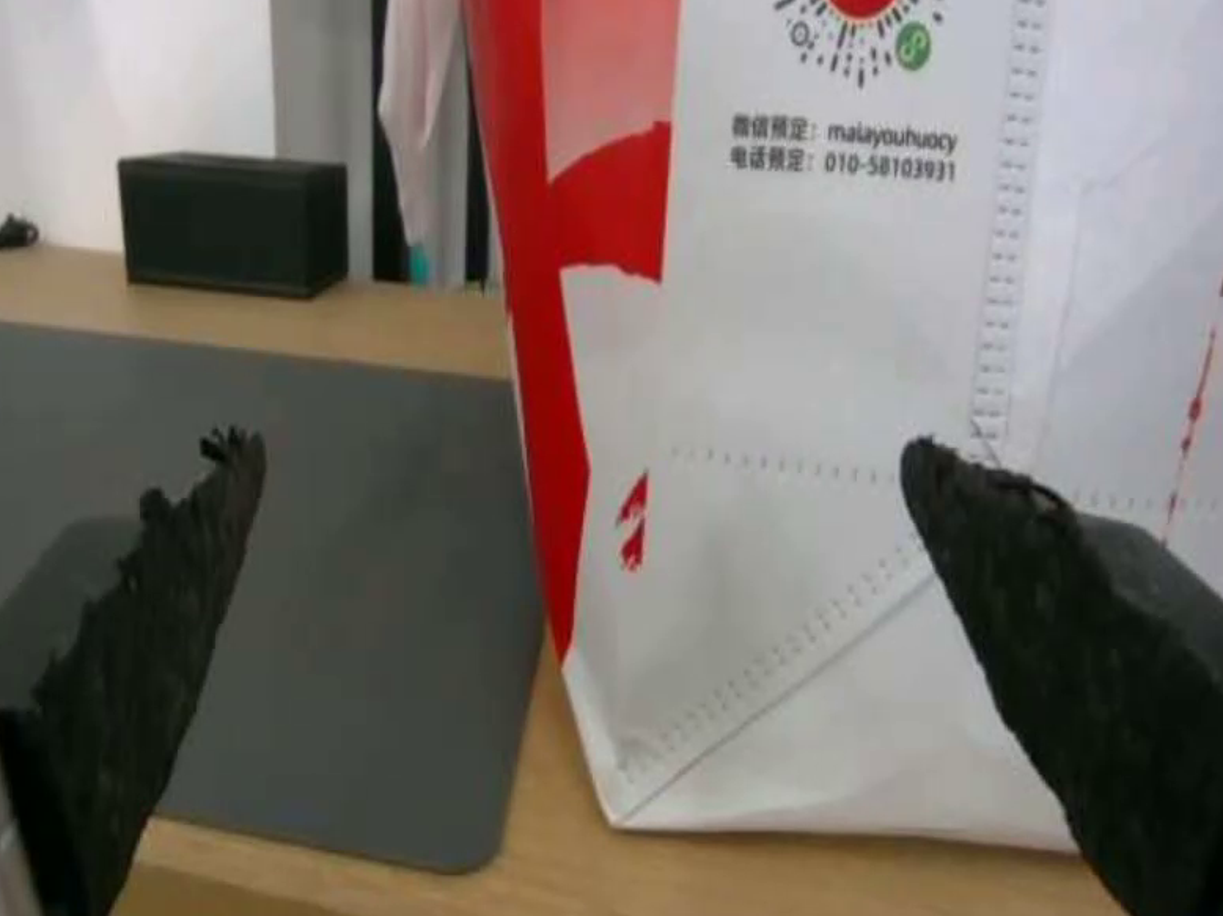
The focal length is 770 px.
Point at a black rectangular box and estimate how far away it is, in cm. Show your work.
Position in the image: (227, 222)
Endpoints: (122, 215), (346, 233)
Size in pixels = sqrt((346 - 122)^2 + (233 - 215)^2) = 225 px
Actual size: about 22.5 cm
Depth = focal length * actual size / size in pixels = 770 * 22.5 / 225 = 77.0 cm
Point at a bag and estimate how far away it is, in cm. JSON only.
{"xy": [865, 172], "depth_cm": 19.7}
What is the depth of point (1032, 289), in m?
0.199
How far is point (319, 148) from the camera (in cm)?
96.3
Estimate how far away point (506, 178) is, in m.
0.255
